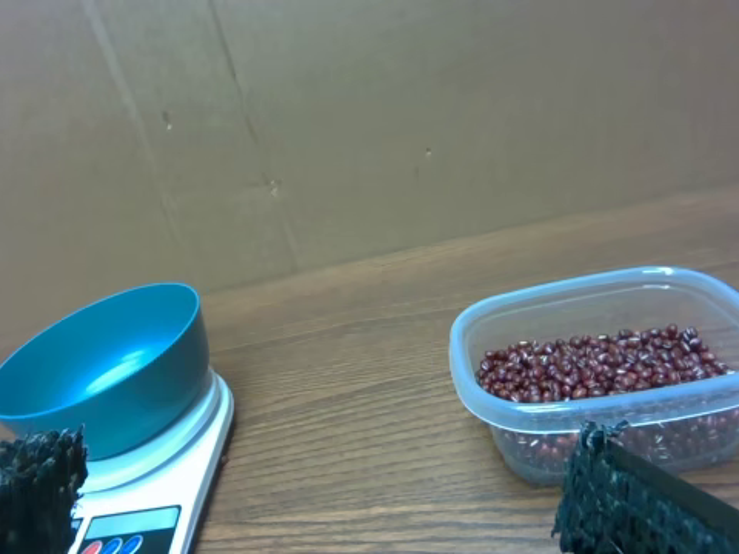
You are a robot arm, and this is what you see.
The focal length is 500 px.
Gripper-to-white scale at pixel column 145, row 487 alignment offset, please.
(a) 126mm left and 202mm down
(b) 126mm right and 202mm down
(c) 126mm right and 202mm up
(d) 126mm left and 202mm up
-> a
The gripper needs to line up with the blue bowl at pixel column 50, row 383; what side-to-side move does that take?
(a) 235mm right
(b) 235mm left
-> b
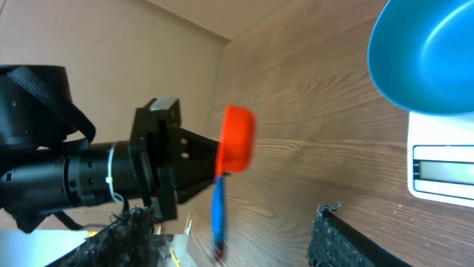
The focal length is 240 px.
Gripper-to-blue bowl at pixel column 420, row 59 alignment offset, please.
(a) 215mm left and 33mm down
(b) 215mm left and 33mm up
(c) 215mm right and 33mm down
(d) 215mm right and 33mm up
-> d
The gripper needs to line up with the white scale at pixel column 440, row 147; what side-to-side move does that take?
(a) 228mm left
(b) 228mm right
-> b
